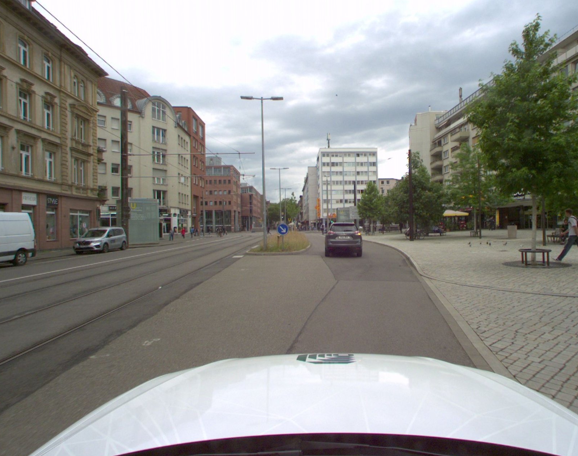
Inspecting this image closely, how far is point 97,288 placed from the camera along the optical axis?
9.19 meters

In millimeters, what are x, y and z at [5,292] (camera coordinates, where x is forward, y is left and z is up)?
(9362, 6924, -1554)

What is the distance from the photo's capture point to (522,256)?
43.8 feet

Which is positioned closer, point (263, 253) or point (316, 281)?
point (316, 281)

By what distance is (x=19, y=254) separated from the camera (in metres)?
17.2

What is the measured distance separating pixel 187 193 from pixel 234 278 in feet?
170

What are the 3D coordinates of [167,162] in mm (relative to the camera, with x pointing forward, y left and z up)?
(52273, 17214, 9390)

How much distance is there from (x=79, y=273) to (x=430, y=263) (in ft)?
40.5

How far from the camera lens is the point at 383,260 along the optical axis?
1486 centimetres

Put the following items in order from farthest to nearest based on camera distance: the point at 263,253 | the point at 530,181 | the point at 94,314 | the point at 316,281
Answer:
the point at 263,253 > the point at 530,181 > the point at 316,281 > the point at 94,314

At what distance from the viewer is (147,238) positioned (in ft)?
118

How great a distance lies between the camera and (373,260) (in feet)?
49.2

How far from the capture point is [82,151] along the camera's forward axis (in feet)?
101

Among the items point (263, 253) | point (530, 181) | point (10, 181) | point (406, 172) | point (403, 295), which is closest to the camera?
point (403, 295)

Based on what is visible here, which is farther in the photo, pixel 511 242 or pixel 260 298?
pixel 511 242

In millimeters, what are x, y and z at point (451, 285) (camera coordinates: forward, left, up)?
(8363, -4050, -1402)

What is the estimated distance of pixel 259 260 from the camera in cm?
1524

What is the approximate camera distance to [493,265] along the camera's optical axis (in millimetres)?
10978

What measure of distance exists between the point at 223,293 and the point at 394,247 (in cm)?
1632

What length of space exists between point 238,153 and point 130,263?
15379mm

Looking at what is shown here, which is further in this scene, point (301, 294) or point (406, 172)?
point (406, 172)

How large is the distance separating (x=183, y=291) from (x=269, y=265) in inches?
213

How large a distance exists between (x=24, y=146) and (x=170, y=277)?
68.9 ft
